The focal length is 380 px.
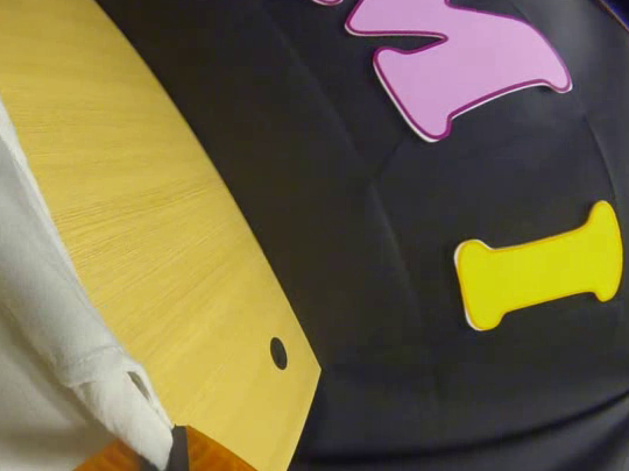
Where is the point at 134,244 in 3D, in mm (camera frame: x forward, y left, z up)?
(353, 184, -9)

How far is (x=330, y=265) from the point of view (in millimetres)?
608

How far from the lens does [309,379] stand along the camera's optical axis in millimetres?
618

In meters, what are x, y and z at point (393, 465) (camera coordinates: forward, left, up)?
(0.579, -0.199, -0.463)

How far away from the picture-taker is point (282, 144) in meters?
0.55

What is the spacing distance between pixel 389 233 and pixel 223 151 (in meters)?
0.29

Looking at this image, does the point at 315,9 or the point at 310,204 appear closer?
the point at 315,9

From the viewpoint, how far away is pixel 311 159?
1.779ft

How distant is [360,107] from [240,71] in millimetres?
185

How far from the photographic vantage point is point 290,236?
0.61 m

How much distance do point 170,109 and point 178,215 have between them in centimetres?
26.5

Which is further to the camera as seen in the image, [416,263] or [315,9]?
[416,263]

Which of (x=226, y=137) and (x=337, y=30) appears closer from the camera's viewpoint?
(x=337, y=30)

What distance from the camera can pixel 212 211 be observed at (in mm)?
544

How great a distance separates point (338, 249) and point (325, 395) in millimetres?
339

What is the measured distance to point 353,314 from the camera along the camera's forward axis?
63.1 centimetres

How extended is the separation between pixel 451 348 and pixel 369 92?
46.3 cm

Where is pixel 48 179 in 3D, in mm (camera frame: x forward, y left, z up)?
(278, 238, 67)

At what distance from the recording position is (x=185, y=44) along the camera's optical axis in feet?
1.67

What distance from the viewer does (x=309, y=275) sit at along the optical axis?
625 mm

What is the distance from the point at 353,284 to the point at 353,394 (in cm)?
26.3
